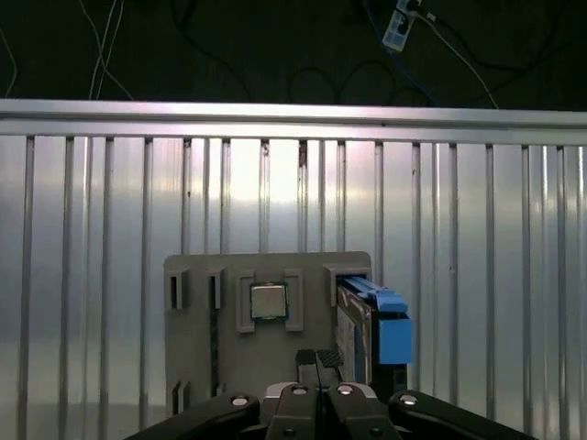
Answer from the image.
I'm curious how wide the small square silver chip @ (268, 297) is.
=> It's about 3.3 centimeters across.
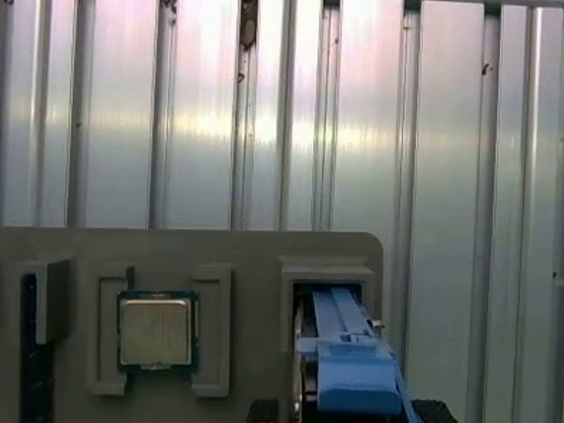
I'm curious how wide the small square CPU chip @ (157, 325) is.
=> It's about 3.4 centimeters across.
